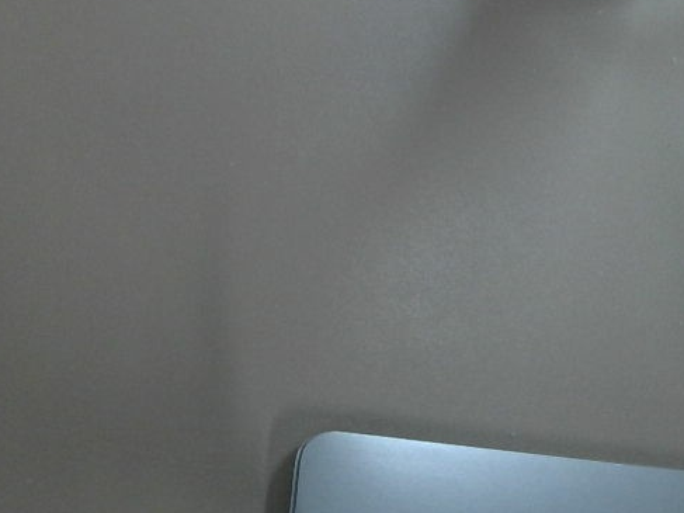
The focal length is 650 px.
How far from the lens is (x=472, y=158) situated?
0.28 meters

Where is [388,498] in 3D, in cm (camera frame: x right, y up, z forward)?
(1.5, -7.8, 20.8)

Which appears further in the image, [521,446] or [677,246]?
[677,246]

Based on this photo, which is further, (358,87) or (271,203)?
(358,87)

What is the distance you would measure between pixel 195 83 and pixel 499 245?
5.28 inches

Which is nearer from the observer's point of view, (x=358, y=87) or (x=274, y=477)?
(x=274, y=477)

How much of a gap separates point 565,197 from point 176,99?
0.17 meters

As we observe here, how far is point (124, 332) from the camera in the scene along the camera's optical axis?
0.21m

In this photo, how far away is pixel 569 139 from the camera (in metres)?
0.29

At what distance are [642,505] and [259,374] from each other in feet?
0.48

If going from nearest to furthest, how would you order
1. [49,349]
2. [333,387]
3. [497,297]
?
1. [49,349]
2. [333,387]
3. [497,297]

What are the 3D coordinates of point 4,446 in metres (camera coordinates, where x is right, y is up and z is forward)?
(-0.097, -0.055, 0.187)

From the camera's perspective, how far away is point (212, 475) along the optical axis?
0.20 meters

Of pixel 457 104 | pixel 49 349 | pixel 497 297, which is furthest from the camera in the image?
pixel 457 104

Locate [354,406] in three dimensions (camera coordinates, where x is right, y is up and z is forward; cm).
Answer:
(0.4, -5.1, 22.1)

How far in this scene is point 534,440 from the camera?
0.24 meters

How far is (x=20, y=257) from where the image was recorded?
208 mm

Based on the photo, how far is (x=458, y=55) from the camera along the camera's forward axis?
0.29m

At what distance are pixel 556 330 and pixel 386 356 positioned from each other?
2.88 inches

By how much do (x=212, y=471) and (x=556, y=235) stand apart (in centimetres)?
16.7

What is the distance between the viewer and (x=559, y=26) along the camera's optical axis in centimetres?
32.0

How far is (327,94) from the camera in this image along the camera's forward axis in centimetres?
26.5

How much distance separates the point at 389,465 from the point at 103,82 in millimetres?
168
